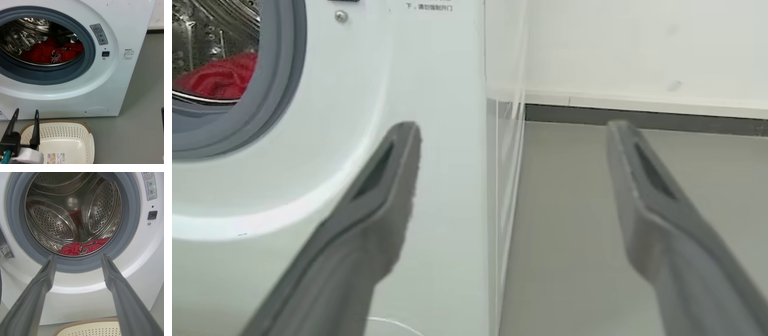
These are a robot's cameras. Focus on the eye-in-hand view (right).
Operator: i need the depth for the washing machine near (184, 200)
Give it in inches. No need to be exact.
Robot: Approximately 19 inches.
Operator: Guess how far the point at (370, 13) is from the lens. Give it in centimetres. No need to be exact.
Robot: Its depth is about 32 centimetres.
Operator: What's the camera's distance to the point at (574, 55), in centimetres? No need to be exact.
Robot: It's roughly 93 centimetres from the lens.
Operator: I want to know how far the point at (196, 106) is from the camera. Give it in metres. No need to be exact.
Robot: 0.50 metres, roughly.
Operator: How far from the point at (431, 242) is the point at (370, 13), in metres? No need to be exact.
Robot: Around 0.20 metres.
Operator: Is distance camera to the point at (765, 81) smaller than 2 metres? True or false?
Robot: True
